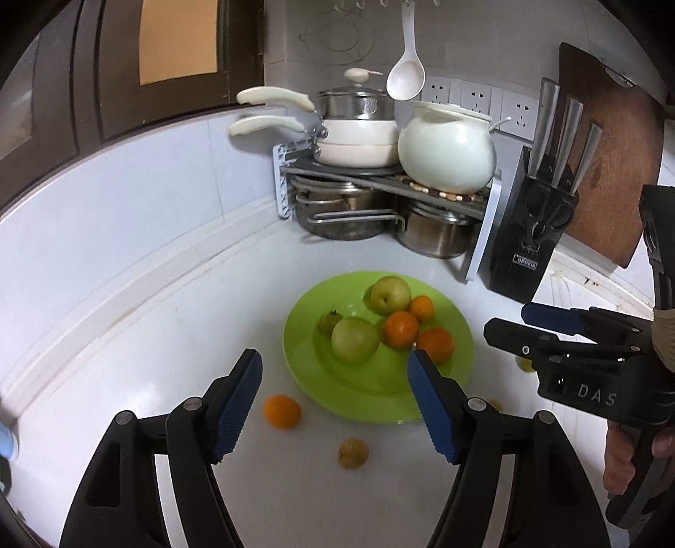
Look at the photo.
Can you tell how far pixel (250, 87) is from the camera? About 405 mm
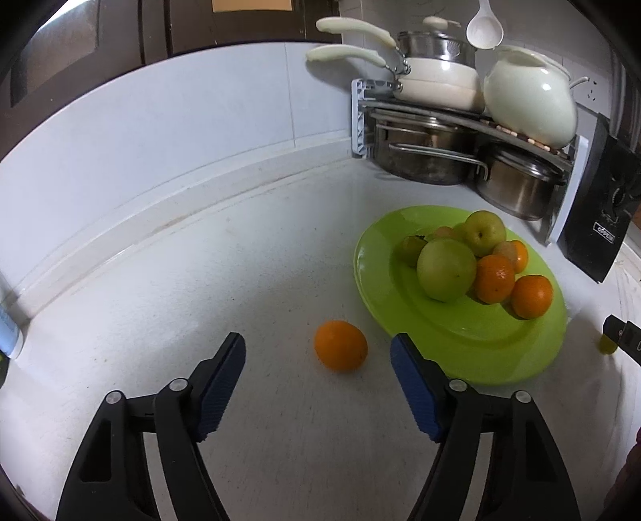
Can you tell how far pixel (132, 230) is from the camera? About 283 mm
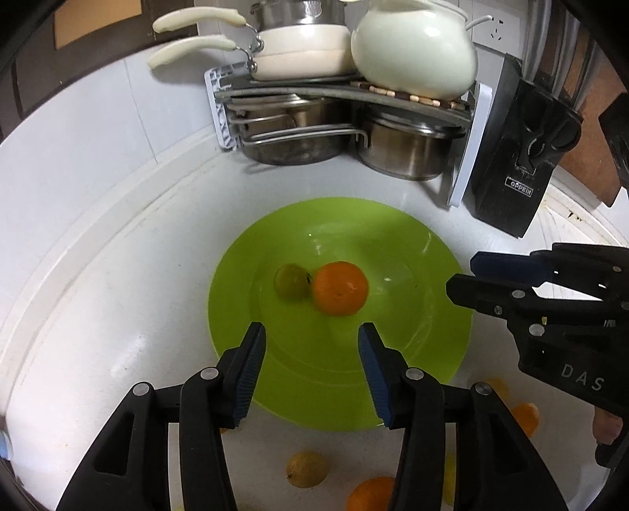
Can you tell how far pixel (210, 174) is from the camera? About 355 mm
